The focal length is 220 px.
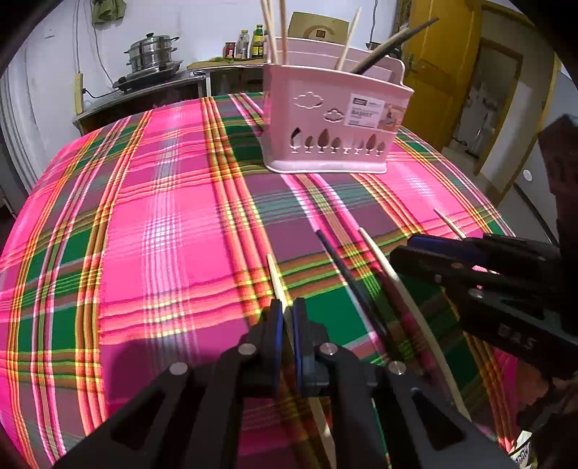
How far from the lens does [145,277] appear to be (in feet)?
0.430

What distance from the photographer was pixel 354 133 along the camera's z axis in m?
0.193

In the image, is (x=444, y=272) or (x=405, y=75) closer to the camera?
(x=444, y=272)

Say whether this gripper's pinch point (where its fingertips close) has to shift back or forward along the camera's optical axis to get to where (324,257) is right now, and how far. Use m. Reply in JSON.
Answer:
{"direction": "forward", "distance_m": 0.024}

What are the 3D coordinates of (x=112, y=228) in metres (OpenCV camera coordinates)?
(-0.155, -0.017, 0.154)

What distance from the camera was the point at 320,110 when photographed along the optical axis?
16.9 centimetres

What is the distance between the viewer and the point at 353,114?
6.87 inches

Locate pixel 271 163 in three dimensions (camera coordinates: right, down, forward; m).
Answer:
(-0.015, -0.086, 0.215)

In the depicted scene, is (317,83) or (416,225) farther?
(416,225)

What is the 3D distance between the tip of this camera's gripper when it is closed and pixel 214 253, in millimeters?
61

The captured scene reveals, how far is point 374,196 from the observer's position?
0.202 meters

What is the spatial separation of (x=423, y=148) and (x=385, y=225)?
0.852ft

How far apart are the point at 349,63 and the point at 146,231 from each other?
0.252m

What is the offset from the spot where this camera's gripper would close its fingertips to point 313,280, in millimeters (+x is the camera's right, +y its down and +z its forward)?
(18, -14, 12)

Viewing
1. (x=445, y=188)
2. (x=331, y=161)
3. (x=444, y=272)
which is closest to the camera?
(x=444, y=272)

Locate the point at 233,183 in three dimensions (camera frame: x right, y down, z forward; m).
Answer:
(-0.049, -0.061, 0.198)

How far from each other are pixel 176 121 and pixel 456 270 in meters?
0.417

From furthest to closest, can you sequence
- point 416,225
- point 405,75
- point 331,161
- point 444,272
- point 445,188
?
point 405,75 → point 445,188 → point 331,161 → point 416,225 → point 444,272

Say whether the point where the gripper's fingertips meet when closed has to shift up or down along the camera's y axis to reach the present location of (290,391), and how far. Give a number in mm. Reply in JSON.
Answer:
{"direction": "down", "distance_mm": 42}

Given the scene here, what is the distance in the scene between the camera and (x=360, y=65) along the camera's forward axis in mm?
137

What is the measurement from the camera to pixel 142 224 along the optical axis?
15.9 centimetres

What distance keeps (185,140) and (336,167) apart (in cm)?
20.1

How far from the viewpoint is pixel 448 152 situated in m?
2.242

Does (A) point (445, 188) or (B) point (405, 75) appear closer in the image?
(A) point (445, 188)

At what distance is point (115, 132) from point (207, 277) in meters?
0.404

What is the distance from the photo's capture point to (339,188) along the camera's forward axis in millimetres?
204

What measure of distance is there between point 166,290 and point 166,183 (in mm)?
122
